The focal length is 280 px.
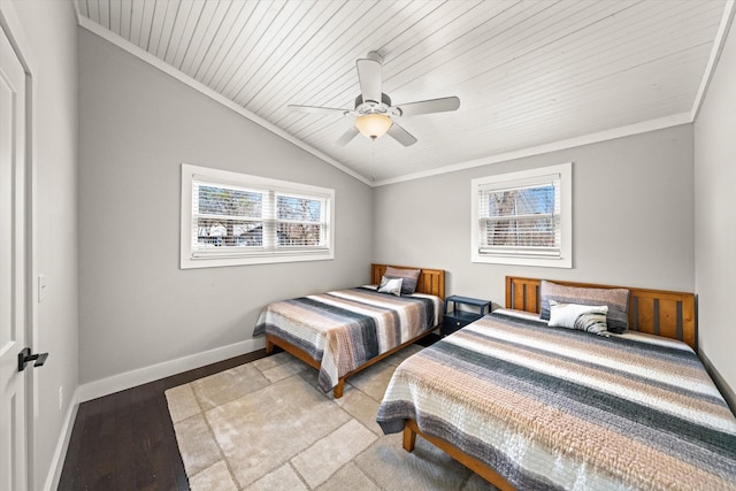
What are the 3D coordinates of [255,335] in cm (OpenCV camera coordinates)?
(-136, 109, 339)

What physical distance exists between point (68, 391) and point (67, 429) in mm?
253

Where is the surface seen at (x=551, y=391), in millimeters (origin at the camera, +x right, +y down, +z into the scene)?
(1009, 803, 1535)

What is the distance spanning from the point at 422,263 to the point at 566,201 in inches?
75.8

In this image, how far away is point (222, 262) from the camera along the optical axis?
314 cm

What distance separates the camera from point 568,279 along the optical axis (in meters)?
2.96

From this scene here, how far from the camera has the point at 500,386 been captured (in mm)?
1566

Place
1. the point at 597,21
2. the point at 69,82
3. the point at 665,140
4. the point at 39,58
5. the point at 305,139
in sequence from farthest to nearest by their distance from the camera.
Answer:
1. the point at 305,139
2. the point at 665,140
3. the point at 69,82
4. the point at 597,21
5. the point at 39,58

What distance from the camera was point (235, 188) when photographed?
3252 millimetres

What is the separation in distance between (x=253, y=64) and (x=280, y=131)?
105 centimetres

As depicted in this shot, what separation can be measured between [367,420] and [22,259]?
2.17 metres

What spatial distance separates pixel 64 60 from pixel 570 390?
3.80m

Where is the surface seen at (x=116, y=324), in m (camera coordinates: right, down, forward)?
(-2.28, 0.72, 2.53)

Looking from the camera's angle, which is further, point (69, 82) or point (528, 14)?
point (69, 82)

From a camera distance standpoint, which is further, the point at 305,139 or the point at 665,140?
the point at 305,139

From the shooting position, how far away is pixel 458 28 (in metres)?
1.84

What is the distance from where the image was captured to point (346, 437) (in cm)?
197

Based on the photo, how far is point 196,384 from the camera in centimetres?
264

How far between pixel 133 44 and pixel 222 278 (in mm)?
2362

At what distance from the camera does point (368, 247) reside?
16.0 ft

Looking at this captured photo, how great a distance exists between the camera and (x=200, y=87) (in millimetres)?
2980

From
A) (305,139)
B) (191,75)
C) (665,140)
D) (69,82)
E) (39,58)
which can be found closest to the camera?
(39,58)

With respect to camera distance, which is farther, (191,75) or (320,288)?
(320,288)
